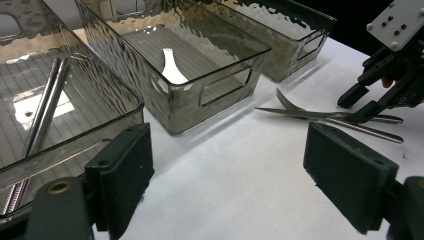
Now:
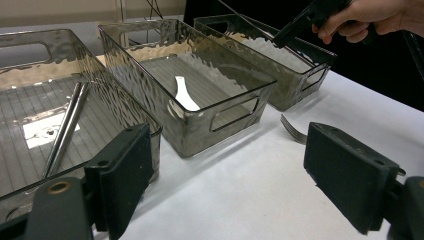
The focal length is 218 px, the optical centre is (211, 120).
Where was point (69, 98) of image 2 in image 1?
[47, 76]
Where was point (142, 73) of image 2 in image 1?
[123, 45]
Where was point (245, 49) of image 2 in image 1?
[237, 16]
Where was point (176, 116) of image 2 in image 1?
[161, 91]
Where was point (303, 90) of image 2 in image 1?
[300, 59]
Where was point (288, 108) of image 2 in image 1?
[284, 79]
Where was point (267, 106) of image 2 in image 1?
[261, 77]
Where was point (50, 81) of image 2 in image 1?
[25, 58]
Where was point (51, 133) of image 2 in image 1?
[29, 114]
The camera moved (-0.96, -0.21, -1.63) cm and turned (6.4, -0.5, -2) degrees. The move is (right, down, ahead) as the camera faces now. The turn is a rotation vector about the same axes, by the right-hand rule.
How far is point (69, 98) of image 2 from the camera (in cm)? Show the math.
Same point in image 1: (47, 76)
Lens distortion: small
With the camera's turn undone = (47, 76) rotated by (-6.4, 0.5, 2) degrees = (54, 96)
Disparity in x = 54 - 69 = -15 px
Pixels from centre = 54 - 211 = -157 px
Depth = (focal length * move right - pixels from centre * move ahead) / disparity = (218 * (-0.96) - (-157) * (-1.63)) / (-15) = (-209.28 - 255.91) / (-15) = -465.19 / (-15) = 31.0 cm
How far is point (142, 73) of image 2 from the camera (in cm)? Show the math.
Same point in image 1: (123, 45)
Lens distortion: small
With the camera's turn undone = (123, 45) rotated by (-6.4, 0.5, 2) degrees = (130, 69)
Disparity in x = 130 - 142 = -12 px
Pixels from centre = 130 - 211 = -81 px
Depth = (focal length * move right - pixels from centre * move ahead) / disparity = (218 * (-0.96) - (-81) * (-1.63)) / (-12) = (-209.28 - 132.03) / (-12) = -341.31 / (-12) = 28.4 cm
